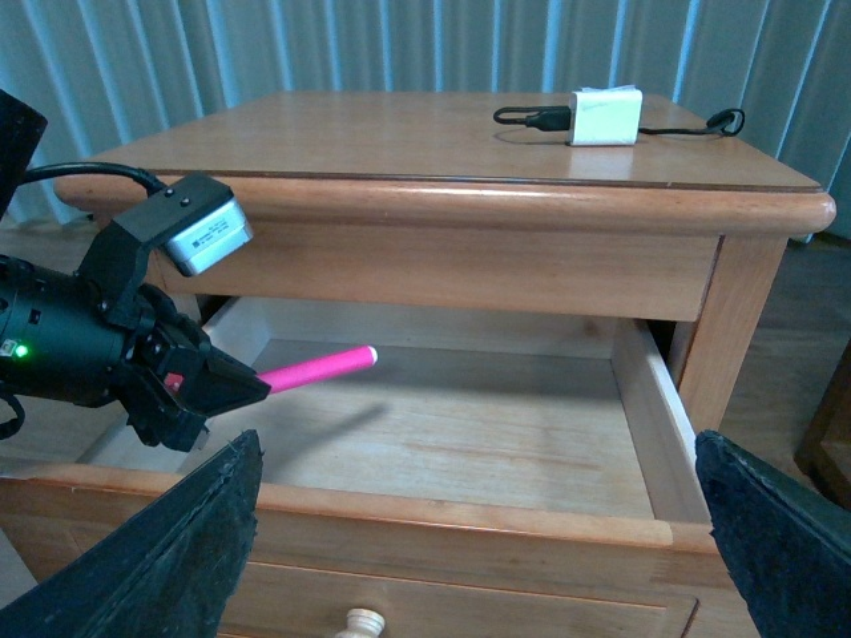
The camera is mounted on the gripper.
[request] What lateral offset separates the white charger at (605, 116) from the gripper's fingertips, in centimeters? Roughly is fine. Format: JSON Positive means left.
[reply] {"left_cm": -11}
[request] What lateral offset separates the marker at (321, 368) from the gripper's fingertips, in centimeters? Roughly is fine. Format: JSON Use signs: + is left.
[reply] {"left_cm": 7}
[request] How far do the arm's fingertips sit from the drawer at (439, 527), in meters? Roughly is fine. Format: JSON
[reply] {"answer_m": 0.13}
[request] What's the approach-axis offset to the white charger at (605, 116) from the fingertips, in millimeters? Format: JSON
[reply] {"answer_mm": 310}
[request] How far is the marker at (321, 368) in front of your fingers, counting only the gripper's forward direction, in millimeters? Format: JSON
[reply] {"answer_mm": 195}
